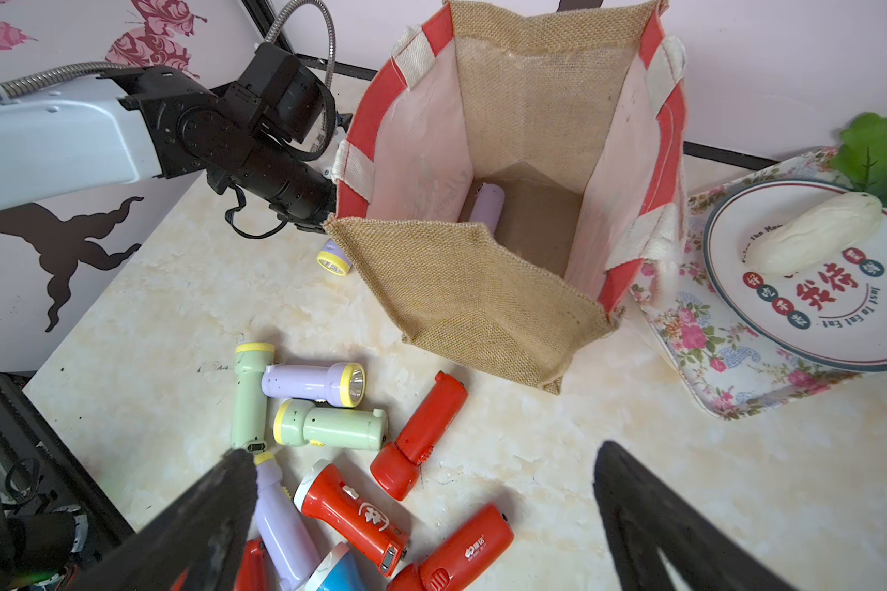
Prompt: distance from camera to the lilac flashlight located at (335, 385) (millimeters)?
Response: ~388mm.

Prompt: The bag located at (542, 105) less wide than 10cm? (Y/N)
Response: N.

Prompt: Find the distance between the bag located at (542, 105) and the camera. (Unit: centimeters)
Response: ~34.3cm.

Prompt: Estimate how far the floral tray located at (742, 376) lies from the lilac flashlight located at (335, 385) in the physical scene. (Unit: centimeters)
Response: ~42.1cm.

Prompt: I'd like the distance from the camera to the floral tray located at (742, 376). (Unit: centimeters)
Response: ~34.9cm.

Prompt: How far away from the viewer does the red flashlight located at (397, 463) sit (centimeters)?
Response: ~34.6cm.

